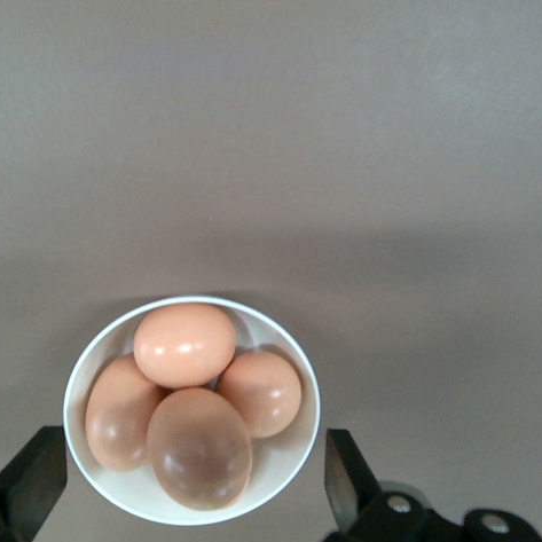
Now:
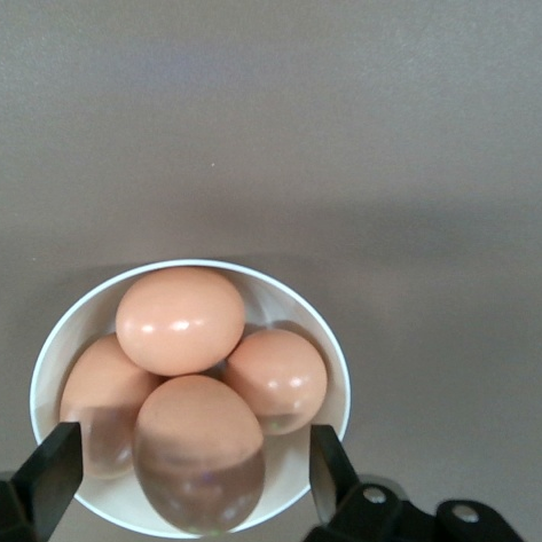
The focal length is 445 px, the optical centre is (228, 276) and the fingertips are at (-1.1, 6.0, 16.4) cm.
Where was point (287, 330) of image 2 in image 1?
[270, 352]
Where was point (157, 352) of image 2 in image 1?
[166, 370]
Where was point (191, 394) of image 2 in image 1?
[193, 403]
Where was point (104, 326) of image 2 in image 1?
[121, 348]
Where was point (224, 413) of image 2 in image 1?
[218, 418]
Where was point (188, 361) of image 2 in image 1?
[190, 376]
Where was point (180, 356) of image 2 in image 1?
[184, 373]
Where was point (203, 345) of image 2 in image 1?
[202, 364]
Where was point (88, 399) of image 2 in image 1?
[109, 408]
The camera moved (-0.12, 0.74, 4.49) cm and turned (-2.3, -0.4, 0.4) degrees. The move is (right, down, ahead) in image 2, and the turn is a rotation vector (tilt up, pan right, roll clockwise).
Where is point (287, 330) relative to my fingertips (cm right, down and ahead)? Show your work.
Same point in image 1: (270, 352)
Lens distortion: small
With the camera's turn undone = (270, 352) rotated by (2.3, 0.4, -0.4) degrees = (273, 333)
Shift in x = 273 - 287 = -14 px
Pixels from centre = 273 - 228 = 45 px
Depth = (focal length * move right - pixels from centre * move ahead) / shift = (445 * (-0.12) - 45 * 4.49) / (-14) = (-53.4 - 202.05) / (-14) = -255.45 / (-14) = 18.2 cm
Right of the camera = (x - centre x) * depth / focal length = (287 - 228) * 18.2 / 445 = 2.4 cm
Down from the camera = (y - centre y) * depth / focal length = (330 - 276) * 18.2 / 445 = 2.2 cm
From the fingertips = (right, down, depth) - fingertips = (2.4, 2.2, 18.2) - (-1.1, 6.0, 16.4) = (3.5, -3.8, 1.8) cm
Between the fingers? no
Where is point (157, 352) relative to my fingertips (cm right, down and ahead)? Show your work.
Same point in image 1: (166, 370)
Lens distortion: small
With the camera's turn undone = (166, 370) rotated by (2.3, 0.4, -0.4) degrees = (170, 352)
Shift in x = 170 - 157 = 13 px
Pixels from centre = 170 - 228 = -58 px
Depth = (focal length * move right - pixels from centre * move ahead) / shift = (445 * (-0.12) - (-58) * 4.49) / 13 = (-53.4 - (-260.42)) / 13 = 207.02 / 13 = 15.9 cm
Right of the camera = (x - centre x) * depth / focal length = (157 - 228) * 15.9 / 445 = -2.5 cm
Down from the camera = (y - centre y) * depth / focal length = (352 - 276) * 15.9 / 445 = 2.7 cm
From the fingertips = (right, down, depth) - fingertips = (-2.5, 2.7, 15.9) - (-1.1, 6.0, 16.4) = (-1.4, -3.3, -0.5) cm
Between the fingers? no
